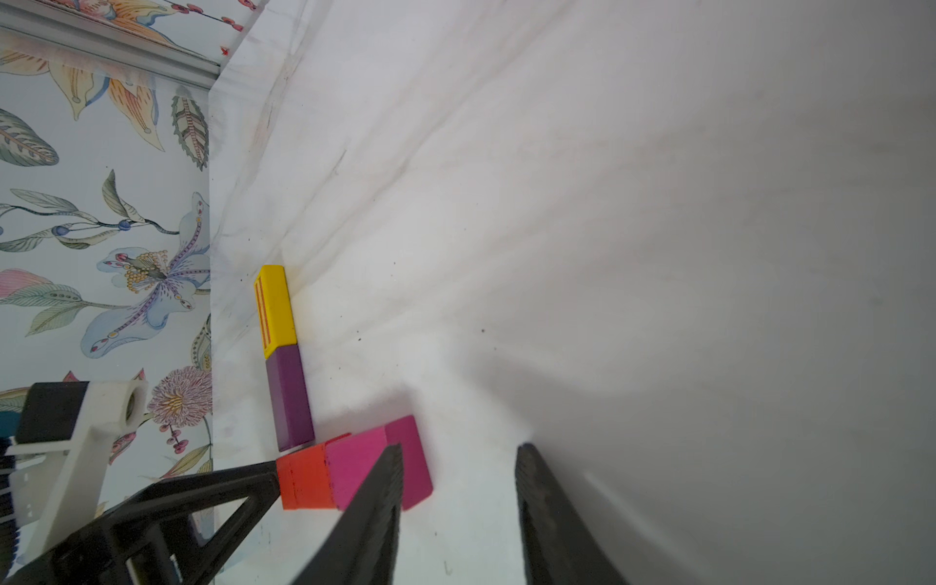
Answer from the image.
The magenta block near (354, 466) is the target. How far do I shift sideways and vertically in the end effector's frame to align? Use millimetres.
The gripper should go 43 mm left and 37 mm down.
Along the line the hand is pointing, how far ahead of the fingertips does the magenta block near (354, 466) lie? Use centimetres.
2.6 cm along the approach axis.
